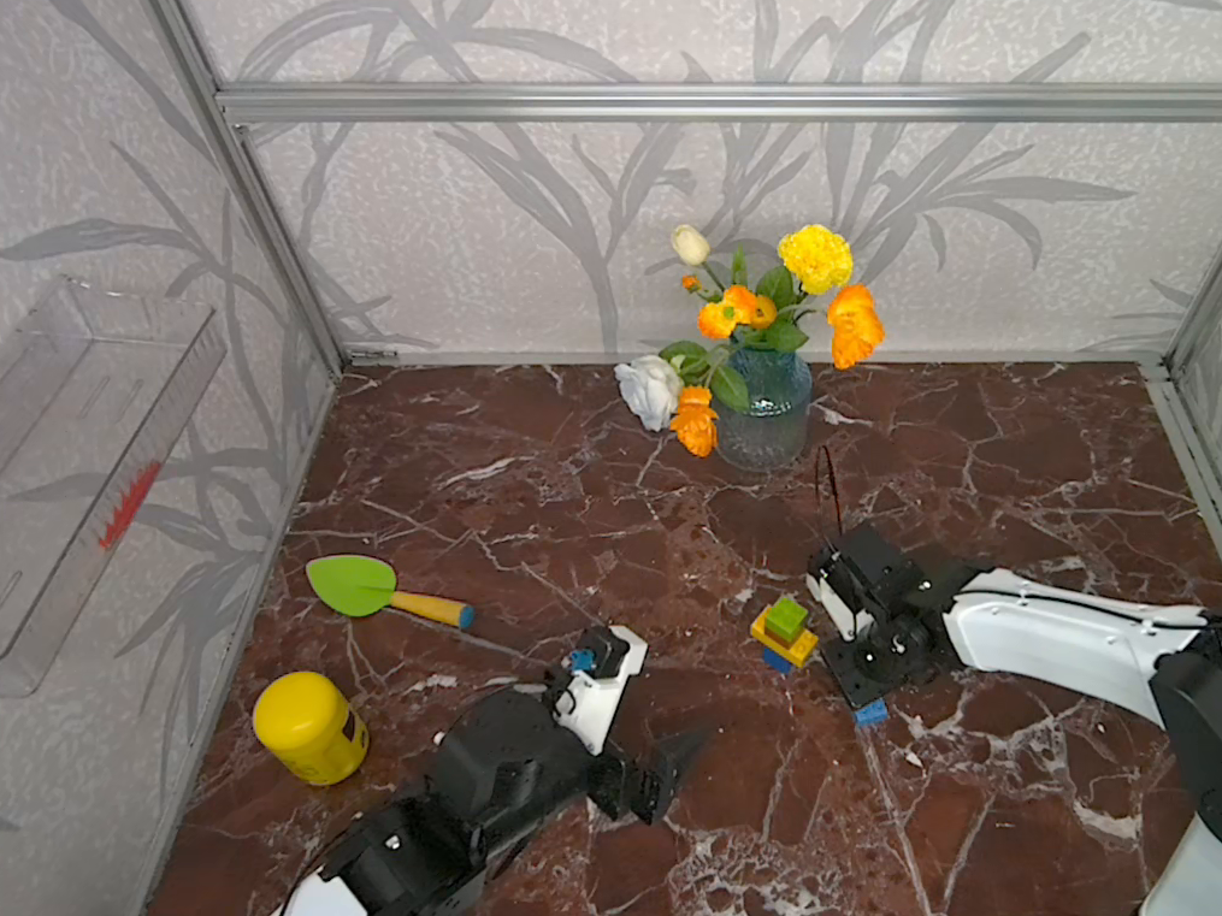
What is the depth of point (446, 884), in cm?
57.6
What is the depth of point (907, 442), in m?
1.151
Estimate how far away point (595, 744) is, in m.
0.681
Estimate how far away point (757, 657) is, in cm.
94.7
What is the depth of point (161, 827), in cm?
88.9
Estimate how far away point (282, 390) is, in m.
1.149
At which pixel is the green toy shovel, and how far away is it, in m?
(352, 585), 1.004 m
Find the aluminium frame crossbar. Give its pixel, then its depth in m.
(229, 107), 0.950 m
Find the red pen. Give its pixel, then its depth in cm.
(125, 509), 68.0 cm
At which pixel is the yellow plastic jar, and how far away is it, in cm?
(303, 719), 79.9 cm
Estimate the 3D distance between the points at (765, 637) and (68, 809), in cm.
64.2
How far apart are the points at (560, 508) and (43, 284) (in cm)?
54.7
